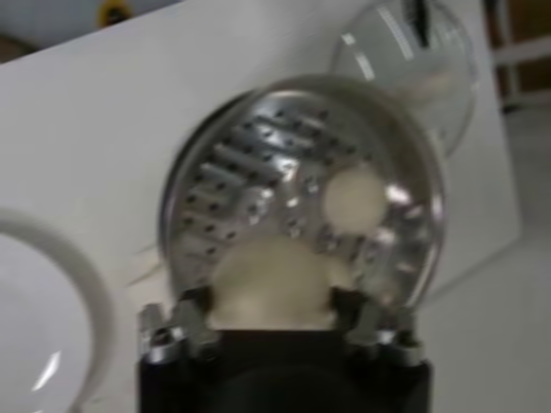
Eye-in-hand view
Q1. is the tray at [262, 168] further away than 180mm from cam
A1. Yes

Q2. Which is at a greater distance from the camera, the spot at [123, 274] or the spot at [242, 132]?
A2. The spot at [123, 274]

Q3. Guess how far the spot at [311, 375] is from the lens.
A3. About 133mm

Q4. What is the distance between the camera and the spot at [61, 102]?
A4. About 443mm

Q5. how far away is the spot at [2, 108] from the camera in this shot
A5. About 422mm

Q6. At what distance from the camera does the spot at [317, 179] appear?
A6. About 419mm

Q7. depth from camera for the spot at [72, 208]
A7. About 466mm

